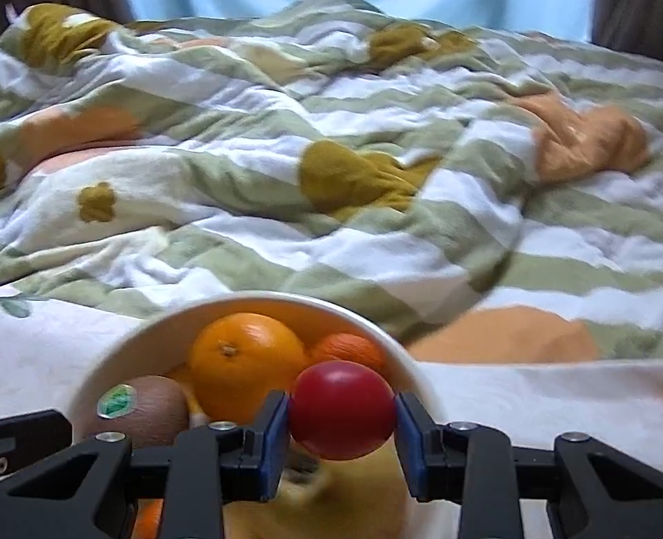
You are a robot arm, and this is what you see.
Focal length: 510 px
> Please give distance of point (159, 381) from point (535, 292).
Options: 41.2 cm | 25.0 cm
41.2 cm
> Point (535, 292) or point (299, 254), which one's closer?
Options: point (299, 254) | point (535, 292)
point (535, 292)
> Do you think point (332, 268) or point (450, 40) is closer to the camera?
Options: point (332, 268) | point (450, 40)
point (332, 268)
> In this photo, does point (227, 365) lie less than 10 cm from the point the shot was taken from?
Options: Yes | No
No
> Estimate how far from the lens point (159, 381) is.
Options: 11.1 cm | 23.8 cm | 5.2 cm
23.8 cm
